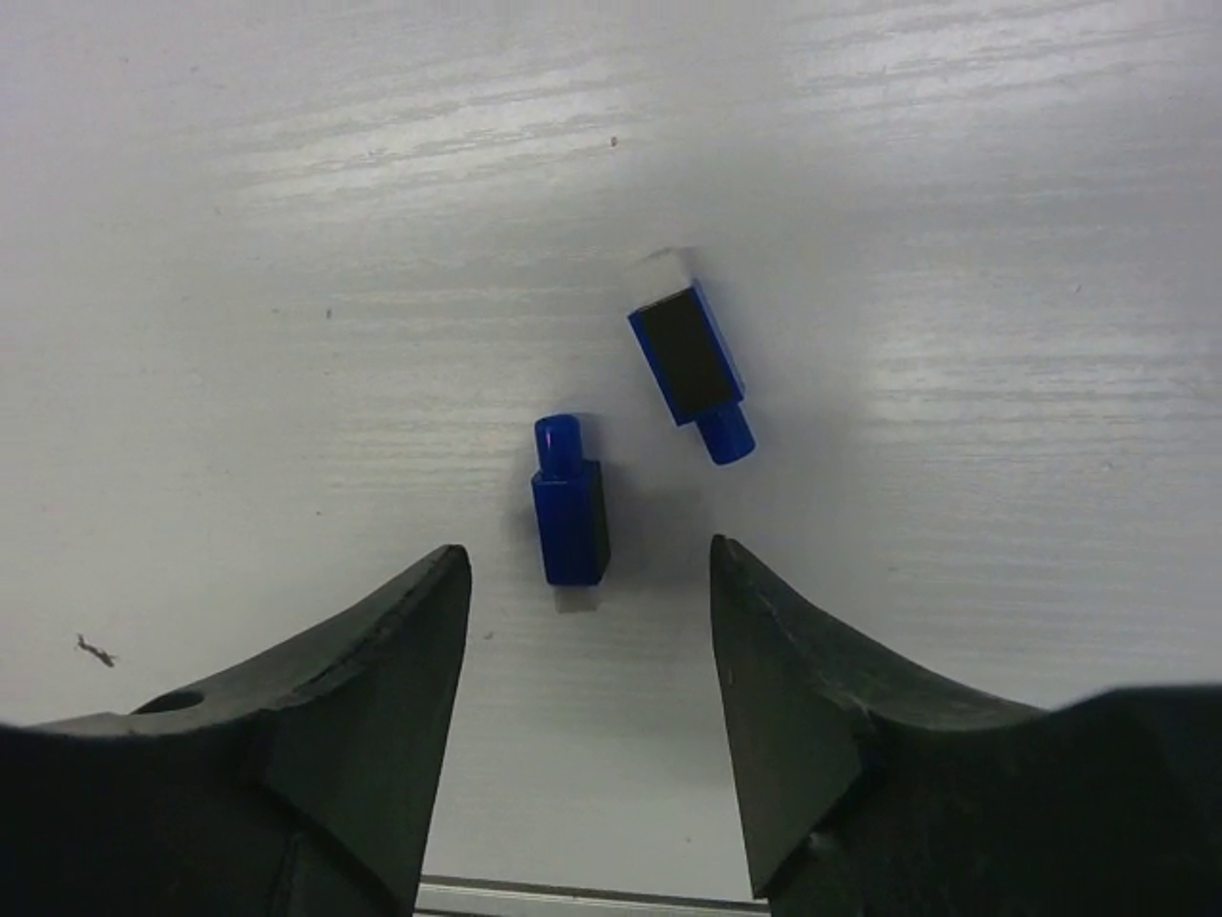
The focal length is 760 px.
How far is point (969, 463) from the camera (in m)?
0.141
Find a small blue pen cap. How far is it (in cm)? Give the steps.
Location: (566, 486)
Endpoints: (558, 415), (578, 585)
Size in pixels = √((578 - 558)² + (585 - 415)²) = 171 px
Real size ≈ 3.5 cm
Depth = focal length · real size / size in pixels = 760 · 3.5 / 171 = 15.6 cm
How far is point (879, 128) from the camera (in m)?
0.125
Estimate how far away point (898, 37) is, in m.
0.120
